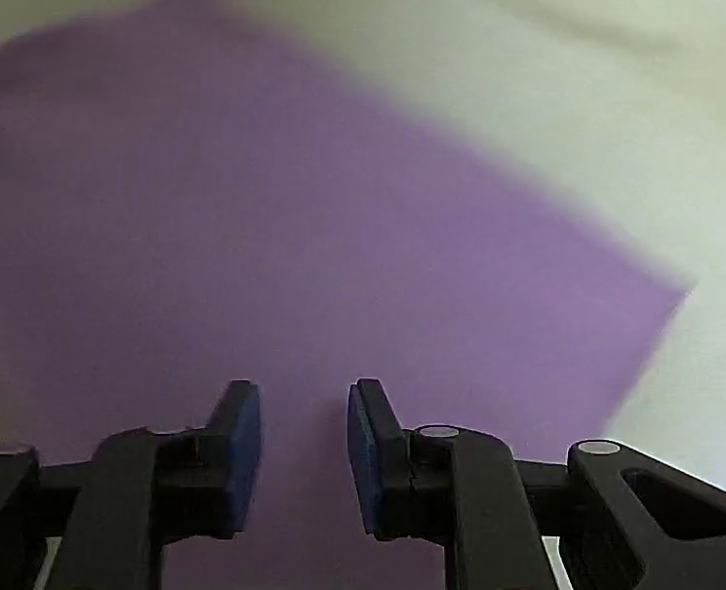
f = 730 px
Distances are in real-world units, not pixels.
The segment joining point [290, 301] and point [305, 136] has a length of 0.08m.
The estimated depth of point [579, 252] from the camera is 0.26m.
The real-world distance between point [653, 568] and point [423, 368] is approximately 0.16m.
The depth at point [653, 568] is 0.06m.
